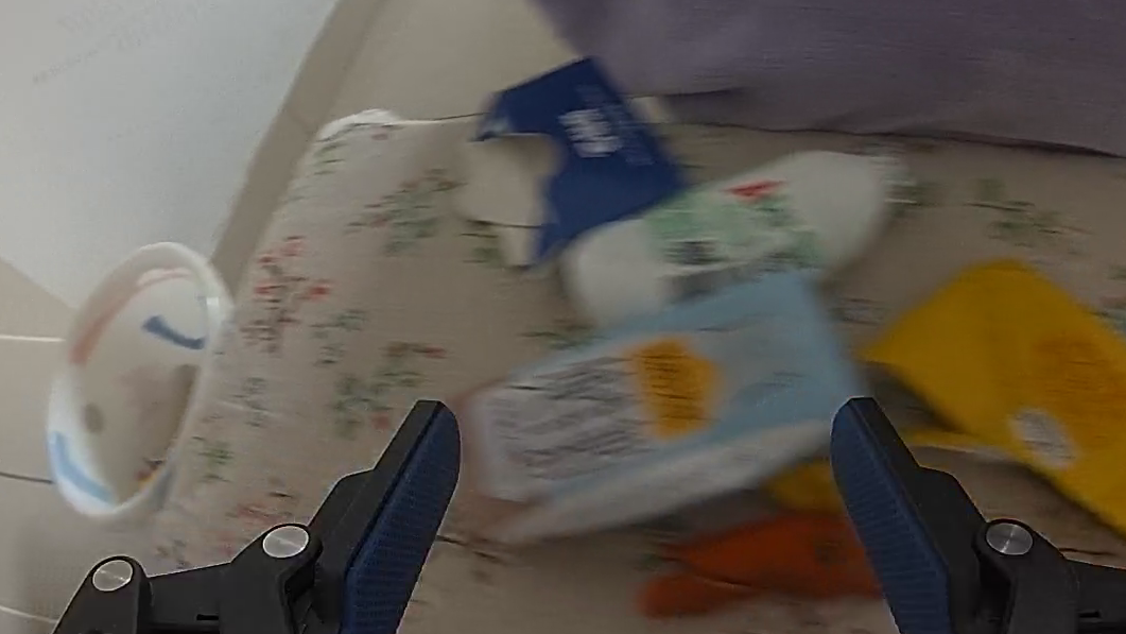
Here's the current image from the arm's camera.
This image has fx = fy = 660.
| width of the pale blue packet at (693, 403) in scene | 5.5 cm |
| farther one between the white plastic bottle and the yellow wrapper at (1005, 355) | the white plastic bottle |
